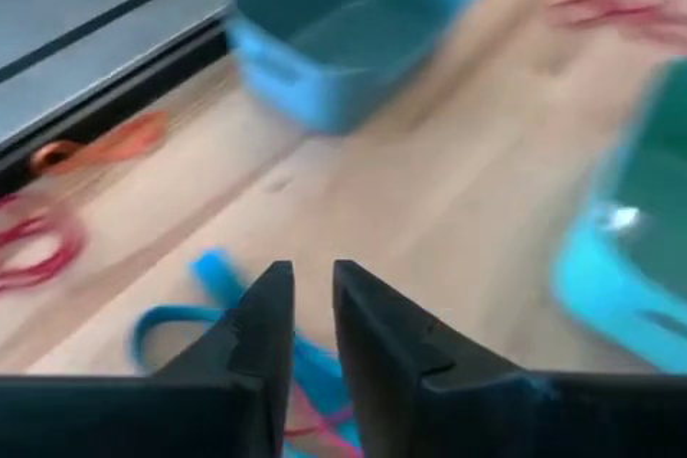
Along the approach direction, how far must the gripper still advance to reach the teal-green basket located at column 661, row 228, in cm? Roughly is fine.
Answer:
13 cm.
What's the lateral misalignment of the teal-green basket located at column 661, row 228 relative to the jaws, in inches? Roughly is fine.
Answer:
Right 8 in.
